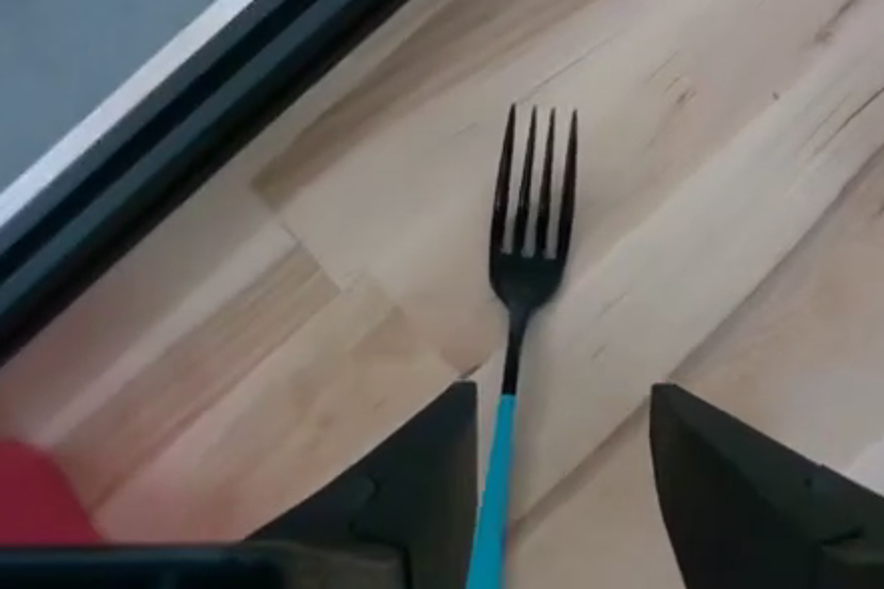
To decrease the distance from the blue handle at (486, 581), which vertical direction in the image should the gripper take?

down

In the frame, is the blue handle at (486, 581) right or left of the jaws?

left

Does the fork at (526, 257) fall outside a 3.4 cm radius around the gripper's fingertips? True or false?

true

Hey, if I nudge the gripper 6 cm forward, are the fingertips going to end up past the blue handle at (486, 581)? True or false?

true

